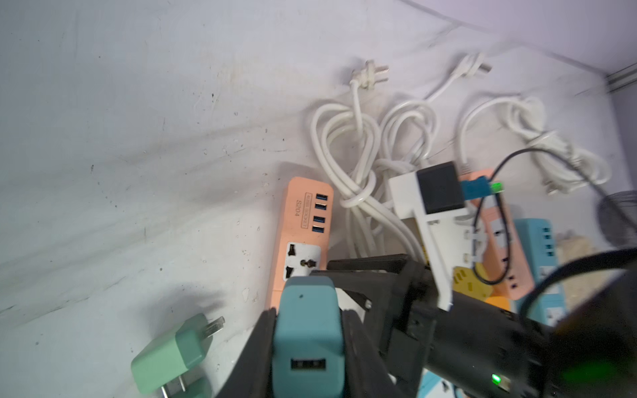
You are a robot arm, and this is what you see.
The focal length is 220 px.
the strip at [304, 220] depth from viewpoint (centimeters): 22
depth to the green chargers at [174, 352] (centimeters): 16
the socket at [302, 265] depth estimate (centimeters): 21
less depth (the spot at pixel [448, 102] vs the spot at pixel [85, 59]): spot at pixel [85, 59]
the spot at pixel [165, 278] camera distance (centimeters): 20
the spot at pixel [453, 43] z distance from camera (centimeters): 39
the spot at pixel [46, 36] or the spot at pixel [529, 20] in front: spot at pixel [46, 36]
